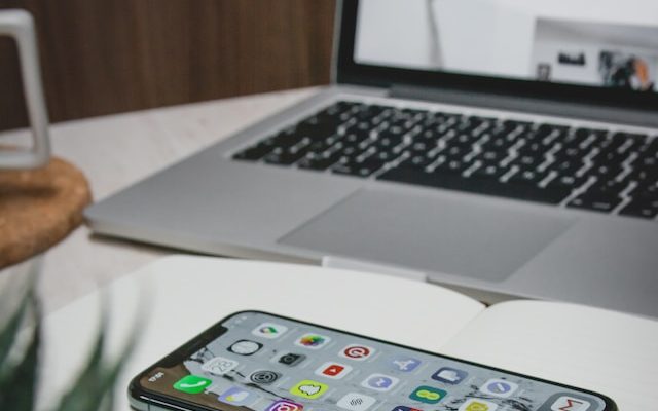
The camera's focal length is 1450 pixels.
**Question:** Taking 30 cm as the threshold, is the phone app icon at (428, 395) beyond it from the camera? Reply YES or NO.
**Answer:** YES

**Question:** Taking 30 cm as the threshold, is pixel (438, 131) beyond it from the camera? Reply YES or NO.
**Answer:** YES

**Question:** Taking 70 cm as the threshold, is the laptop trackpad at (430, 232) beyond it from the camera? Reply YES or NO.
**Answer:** NO

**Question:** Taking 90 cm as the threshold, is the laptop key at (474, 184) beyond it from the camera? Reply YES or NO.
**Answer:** NO

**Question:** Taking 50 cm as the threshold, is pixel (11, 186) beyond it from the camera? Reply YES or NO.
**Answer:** YES

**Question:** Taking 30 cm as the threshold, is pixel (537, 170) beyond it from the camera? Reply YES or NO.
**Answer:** YES

